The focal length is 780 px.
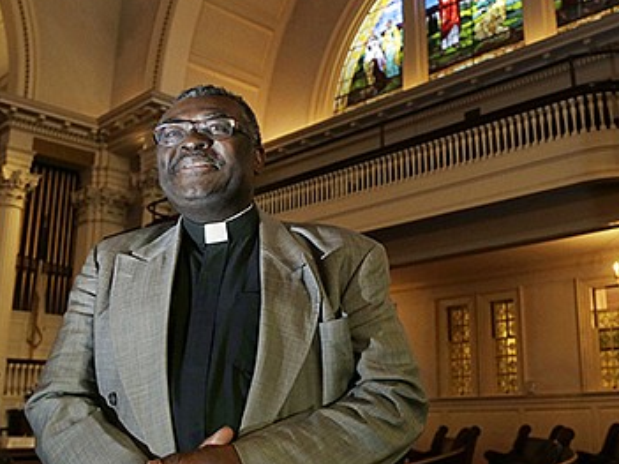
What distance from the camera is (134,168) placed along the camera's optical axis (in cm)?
1366

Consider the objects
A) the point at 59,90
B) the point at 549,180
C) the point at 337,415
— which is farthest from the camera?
the point at 59,90

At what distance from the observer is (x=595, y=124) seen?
24.2 ft

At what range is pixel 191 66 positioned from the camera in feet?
43.4

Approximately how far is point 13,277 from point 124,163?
269cm

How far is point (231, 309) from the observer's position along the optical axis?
4.53 feet

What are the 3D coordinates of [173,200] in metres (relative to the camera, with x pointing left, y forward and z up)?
(0.25, 1.47, 0.06)

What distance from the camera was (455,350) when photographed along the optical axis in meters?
11.6

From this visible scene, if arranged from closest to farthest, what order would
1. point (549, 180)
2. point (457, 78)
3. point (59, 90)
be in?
point (549, 180), point (457, 78), point (59, 90)

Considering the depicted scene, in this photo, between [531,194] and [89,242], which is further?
[89,242]

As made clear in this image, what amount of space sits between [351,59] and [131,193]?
4.43 meters

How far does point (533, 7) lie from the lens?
10.5 meters

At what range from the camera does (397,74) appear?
12.4 metres

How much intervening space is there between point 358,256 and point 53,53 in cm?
1269

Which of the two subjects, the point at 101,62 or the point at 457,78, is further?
the point at 101,62

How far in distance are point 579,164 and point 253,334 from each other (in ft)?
21.6

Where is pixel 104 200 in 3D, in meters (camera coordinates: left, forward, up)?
(3.43, 13.25, 0.54)

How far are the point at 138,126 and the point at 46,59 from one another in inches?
76.8

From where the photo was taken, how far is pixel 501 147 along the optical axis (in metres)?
8.19

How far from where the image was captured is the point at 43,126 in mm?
12783

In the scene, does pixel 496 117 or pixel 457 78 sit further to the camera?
pixel 457 78

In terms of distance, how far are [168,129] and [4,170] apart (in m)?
11.8

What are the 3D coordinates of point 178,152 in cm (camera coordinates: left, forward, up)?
(24, 144, 15)
